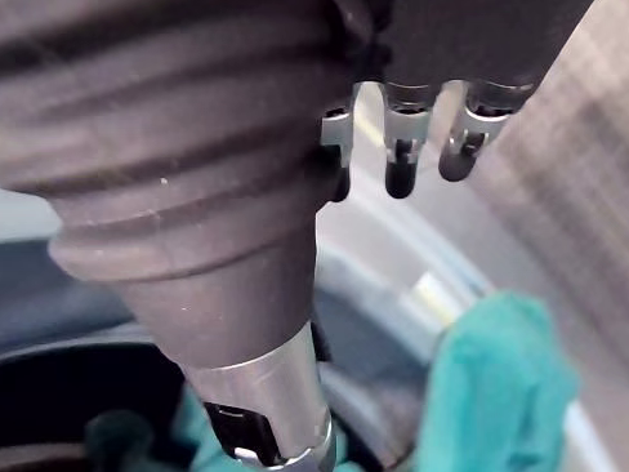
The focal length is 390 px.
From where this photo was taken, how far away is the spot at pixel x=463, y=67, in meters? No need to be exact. About 0.08 meters from the camera.
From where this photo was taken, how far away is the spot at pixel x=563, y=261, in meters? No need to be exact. About 0.41 meters from the camera.
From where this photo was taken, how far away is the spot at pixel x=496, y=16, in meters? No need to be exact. About 0.07 meters from the camera.
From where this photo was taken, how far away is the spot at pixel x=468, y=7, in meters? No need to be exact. About 0.07 meters from the camera.
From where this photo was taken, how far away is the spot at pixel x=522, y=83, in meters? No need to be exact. About 0.09 meters from the camera.
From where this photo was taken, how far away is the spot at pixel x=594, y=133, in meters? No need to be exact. About 0.37 meters from the camera.
